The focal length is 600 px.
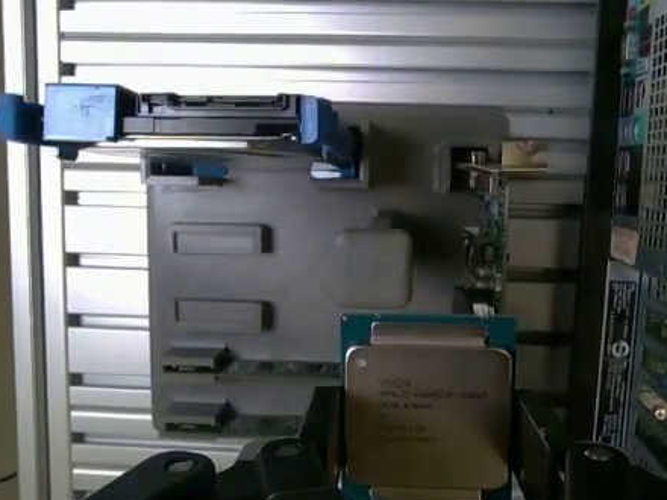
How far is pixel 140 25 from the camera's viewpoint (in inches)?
14.28

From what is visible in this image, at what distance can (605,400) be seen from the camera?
333 mm

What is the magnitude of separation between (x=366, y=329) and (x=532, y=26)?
0.262 meters

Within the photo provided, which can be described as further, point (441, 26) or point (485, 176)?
point (441, 26)

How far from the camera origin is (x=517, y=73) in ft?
1.107

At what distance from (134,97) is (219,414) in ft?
0.693

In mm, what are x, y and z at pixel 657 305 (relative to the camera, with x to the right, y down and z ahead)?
(168, 29, 297)

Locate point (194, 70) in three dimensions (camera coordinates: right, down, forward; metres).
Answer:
(-0.083, -0.108, 0.362)

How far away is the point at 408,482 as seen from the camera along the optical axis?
0.445 feet

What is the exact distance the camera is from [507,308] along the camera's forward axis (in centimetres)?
35.8

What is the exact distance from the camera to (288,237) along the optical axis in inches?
14.14

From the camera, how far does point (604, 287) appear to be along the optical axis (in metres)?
0.328

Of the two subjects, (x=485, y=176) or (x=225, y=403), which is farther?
(x=225, y=403)

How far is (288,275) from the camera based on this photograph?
0.362m

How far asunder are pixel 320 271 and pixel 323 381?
6.4cm

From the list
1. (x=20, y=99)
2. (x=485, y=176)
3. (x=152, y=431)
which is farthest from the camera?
(x=152, y=431)

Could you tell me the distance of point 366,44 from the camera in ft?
1.137

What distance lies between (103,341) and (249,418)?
10.5 centimetres

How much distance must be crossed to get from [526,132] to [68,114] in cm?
24.4

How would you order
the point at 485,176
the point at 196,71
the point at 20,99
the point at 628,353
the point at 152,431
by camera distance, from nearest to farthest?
the point at 20,99 → the point at 485,176 → the point at 628,353 → the point at 196,71 → the point at 152,431

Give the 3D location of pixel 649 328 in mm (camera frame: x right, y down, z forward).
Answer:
(170, 42, 308)
